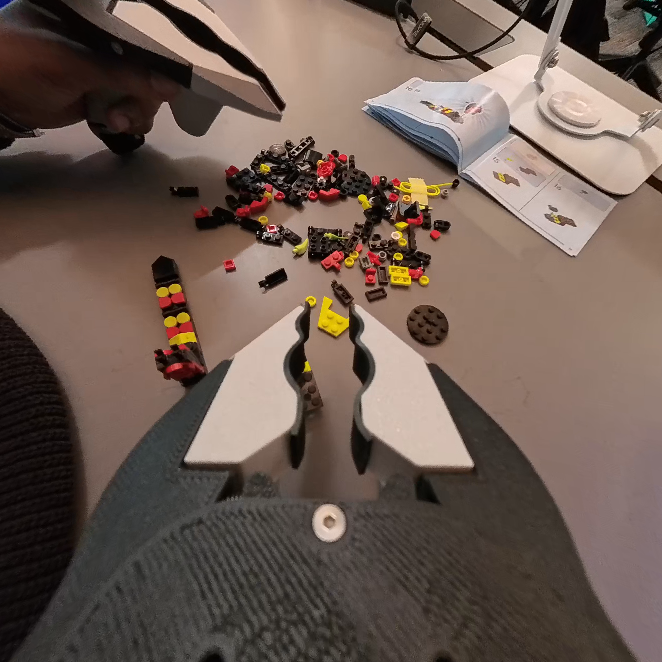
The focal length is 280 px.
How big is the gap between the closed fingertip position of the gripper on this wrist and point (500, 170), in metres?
0.270

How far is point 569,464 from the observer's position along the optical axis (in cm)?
18.6

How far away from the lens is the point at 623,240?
10.68 inches

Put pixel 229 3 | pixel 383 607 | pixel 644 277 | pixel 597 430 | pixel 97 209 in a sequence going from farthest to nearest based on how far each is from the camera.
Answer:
pixel 229 3, pixel 644 277, pixel 97 209, pixel 597 430, pixel 383 607

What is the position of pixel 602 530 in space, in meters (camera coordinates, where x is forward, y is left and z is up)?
(0.172, -0.168, -0.124)

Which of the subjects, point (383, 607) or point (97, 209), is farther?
point (97, 209)

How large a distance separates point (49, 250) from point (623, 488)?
17.17 inches

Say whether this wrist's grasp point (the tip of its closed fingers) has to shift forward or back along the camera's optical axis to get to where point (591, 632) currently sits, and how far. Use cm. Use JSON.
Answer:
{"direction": "back", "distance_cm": 11.2}

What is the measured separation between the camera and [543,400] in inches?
7.92

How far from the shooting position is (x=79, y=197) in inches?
8.99

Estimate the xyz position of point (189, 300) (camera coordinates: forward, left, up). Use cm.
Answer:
(20.4, 10.4, 2.2)

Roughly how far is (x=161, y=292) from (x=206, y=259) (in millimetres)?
44

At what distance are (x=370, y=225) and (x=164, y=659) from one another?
255mm

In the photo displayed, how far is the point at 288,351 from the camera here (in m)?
0.098

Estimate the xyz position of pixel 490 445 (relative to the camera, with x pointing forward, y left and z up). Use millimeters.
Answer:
(68, -39, -28)

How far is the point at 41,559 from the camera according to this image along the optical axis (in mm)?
133

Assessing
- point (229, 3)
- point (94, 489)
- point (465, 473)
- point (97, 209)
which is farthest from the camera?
point (229, 3)

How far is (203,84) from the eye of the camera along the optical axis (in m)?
0.178

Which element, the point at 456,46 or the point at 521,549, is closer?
the point at 521,549

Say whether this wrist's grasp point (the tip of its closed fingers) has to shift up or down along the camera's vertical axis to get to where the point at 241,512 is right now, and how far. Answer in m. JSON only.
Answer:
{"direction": "down", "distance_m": 0.048}

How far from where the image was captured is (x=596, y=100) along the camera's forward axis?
1.159 feet

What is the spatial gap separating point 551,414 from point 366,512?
0.694ft

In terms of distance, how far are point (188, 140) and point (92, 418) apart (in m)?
0.255

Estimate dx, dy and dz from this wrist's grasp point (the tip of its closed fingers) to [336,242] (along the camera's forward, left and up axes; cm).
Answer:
(8.1, -0.5, 6.0)

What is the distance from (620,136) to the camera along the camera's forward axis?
0.331m

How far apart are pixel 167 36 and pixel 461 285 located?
257 mm
